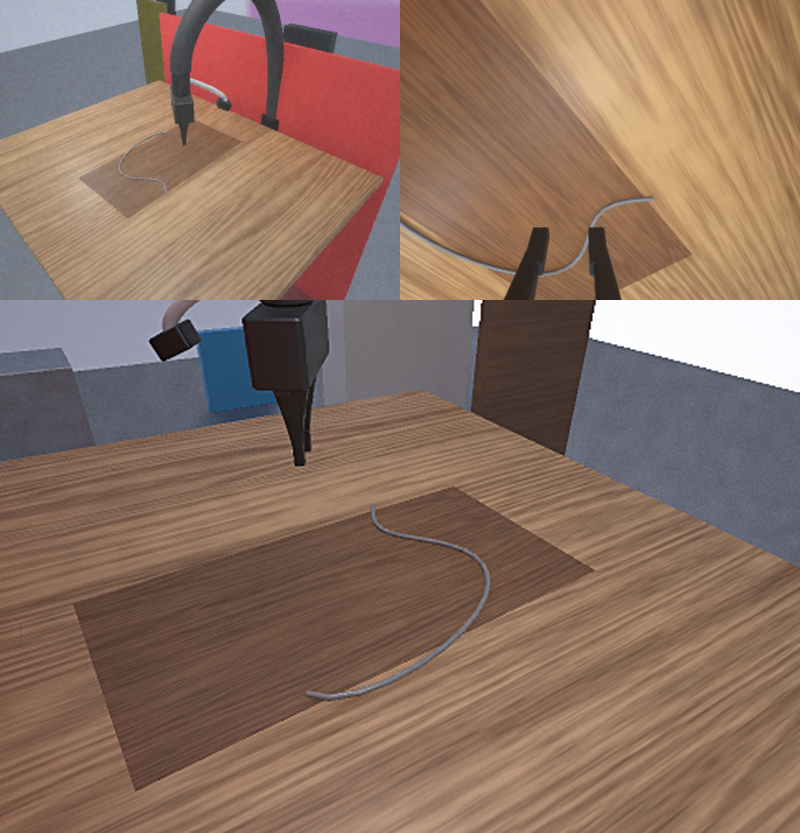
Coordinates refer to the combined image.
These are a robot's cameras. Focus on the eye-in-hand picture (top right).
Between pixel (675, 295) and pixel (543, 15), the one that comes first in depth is pixel (543, 15).
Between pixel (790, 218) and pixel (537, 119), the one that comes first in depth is pixel (537, 119).
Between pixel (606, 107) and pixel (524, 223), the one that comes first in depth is pixel (606, 107).
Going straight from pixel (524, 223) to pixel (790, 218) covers 36.8 cm.
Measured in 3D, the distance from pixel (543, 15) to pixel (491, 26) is 4.9 cm.
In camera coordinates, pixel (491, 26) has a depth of 17.7 cm.
